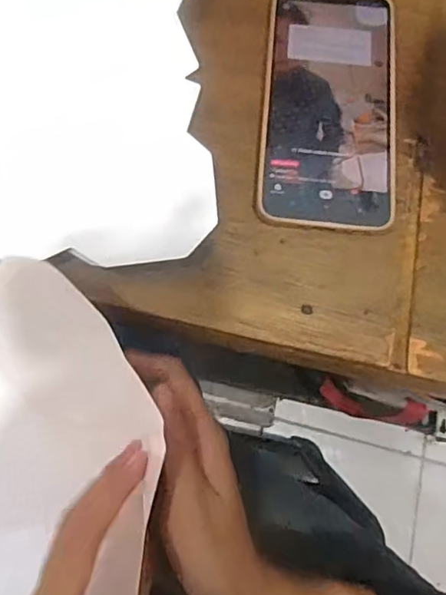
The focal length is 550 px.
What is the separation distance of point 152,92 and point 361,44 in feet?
0.450

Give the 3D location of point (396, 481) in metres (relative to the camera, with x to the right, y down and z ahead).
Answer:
(0.304, 0.319, 1.055)

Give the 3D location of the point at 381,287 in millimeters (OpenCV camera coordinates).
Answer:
(91, -7, 328)

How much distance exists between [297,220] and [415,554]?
900mm

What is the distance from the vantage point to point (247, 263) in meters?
0.325

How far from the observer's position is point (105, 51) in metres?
0.342

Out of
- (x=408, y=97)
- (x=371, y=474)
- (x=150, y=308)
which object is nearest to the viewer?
(x=150, y=308)

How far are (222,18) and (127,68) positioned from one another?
0.233 ft

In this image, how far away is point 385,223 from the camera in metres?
0.327

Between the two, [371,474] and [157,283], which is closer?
[157,283]

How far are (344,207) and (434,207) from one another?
5.8 centimetres

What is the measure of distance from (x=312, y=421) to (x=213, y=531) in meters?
0.817

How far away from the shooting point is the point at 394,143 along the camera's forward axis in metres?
0.333

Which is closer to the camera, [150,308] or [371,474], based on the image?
[150,308]

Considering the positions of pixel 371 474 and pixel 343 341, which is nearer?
pixel 343 341

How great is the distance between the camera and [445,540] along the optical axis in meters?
1.035

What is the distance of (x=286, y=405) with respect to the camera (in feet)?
3.558

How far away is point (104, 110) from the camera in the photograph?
34.7 cm

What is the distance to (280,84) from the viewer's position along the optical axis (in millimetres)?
338

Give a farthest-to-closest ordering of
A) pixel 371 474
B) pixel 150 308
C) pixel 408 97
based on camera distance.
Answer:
pixel 371 474 → pixel 408 97 → pixel 150 308

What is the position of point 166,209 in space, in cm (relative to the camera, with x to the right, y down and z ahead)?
(-3.4, -5.3, 32.1)

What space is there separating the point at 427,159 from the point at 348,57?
3.20 inches

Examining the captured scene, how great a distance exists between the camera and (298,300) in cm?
32.4
